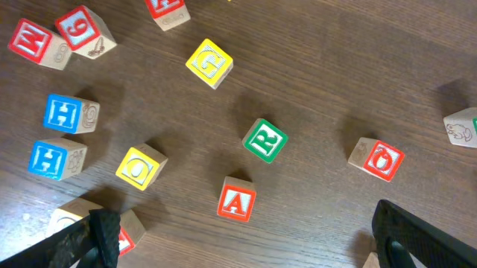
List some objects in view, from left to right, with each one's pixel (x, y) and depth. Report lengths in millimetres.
- red letter block: [30, 40]; 210 mm
- blue letter block: [47, 160]; 216 mm
- blue letter block: [62, 113]; 213 mm
- yellow letter block: [62, 217]; 221 mm
- red letter block: [87, 35]; 211 mm
- yellow letter block: [142, 164]; 218 mm
- yellow letter block: [209, 62]; 211 mm
- red letter block: [238, 196]; 221 mm
- green letter block: [264, 140]; 216 mm
- red letter block: [378, 158]; 220 mm

